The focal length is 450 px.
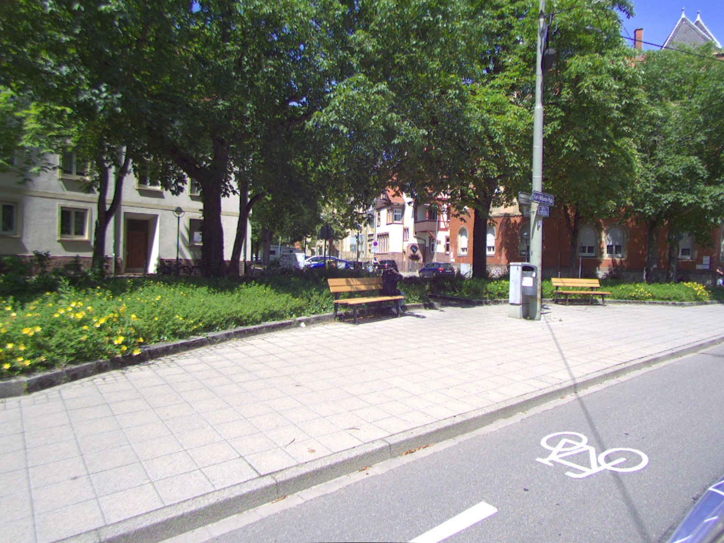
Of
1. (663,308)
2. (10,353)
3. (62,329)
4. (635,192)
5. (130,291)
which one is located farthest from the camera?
(635,192)

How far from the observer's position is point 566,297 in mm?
15196

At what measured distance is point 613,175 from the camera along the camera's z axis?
605 inches

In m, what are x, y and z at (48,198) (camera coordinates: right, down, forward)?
(-15.52, -3.48, 22.20)

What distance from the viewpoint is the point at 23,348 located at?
14.2ft

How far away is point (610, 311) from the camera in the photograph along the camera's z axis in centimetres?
1298

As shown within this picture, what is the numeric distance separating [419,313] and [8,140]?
52.4 ft

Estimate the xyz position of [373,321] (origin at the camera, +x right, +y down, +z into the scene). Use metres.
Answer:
(0.24, 0.97, 9.03)

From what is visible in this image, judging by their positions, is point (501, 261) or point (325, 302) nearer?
point (325, 302)

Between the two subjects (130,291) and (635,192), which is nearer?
(130,291)

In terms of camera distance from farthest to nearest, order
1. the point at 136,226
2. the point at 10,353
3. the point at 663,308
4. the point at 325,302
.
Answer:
the point at 136,226, the point at 663,308, the point at 325,302, the point at 10,353

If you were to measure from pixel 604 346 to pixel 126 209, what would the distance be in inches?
981

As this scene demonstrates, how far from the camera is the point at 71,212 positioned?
23209 millimetres

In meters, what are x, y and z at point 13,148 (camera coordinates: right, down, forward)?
(-14.14, -4.79, 18.19)

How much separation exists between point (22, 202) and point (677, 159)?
29.5m

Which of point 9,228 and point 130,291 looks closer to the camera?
point 130,291

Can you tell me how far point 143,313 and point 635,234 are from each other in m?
37.7

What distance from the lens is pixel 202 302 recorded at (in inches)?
274

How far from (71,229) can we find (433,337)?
22.7 m

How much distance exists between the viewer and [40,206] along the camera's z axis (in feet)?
72.0

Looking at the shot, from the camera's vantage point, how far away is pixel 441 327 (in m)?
8.70

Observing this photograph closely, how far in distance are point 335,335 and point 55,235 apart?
70.3 feet

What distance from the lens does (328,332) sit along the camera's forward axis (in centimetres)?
762
